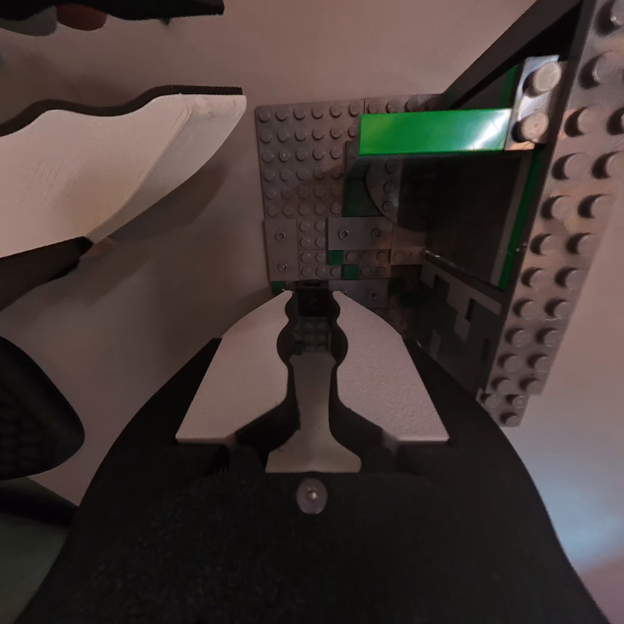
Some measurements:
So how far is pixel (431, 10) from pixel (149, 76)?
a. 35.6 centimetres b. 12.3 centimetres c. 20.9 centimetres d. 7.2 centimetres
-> b. 12.3 centimetres
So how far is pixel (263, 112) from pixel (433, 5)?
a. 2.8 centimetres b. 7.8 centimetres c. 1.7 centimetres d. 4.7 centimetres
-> b. 7.8 centimetres
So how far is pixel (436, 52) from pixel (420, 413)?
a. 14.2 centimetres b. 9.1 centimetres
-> a. 14.2 centimetres
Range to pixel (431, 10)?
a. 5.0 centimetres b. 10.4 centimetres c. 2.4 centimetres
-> b. 10.4 centimetres
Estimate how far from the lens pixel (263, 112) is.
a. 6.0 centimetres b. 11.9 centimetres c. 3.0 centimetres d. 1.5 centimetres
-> b. 11.9 centimetres
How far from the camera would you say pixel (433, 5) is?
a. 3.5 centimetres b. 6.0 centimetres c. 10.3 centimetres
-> c. 10.3 centimetres
